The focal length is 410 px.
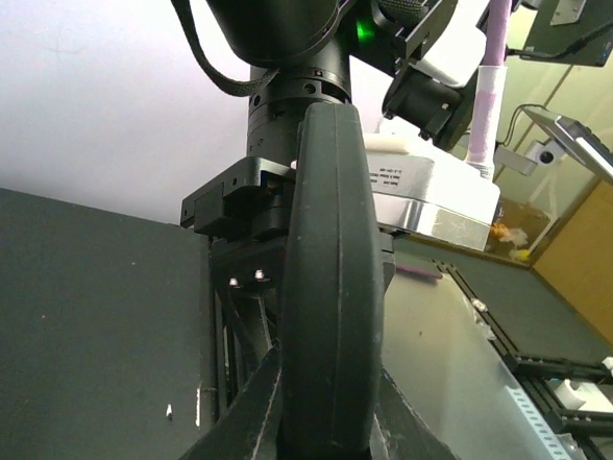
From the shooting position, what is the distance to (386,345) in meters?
0.633

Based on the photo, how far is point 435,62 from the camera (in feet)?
1.221

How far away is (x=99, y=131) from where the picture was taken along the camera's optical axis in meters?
0.632

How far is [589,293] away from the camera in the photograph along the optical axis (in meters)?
2.894

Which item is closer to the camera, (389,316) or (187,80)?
(187,80)

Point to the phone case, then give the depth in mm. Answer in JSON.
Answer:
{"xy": [333, 287], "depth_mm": 55}

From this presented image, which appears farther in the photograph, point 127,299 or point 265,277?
point 127,299

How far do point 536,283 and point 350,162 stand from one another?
11.816 ft

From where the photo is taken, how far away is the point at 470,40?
40.1 centimetres

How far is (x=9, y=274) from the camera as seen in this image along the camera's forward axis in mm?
474

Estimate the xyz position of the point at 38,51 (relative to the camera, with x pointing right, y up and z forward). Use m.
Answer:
(-0.366, 0.243, 0.561)

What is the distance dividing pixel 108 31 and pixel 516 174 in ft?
10.031

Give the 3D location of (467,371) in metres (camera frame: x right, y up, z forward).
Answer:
(0.264, -0.232, 0.660)

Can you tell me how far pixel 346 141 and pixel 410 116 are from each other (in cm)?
41.7

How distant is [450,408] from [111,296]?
18.90 inches

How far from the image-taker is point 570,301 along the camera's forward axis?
301.5cm

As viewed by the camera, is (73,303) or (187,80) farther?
(187,80)

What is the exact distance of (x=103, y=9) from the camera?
553 mm
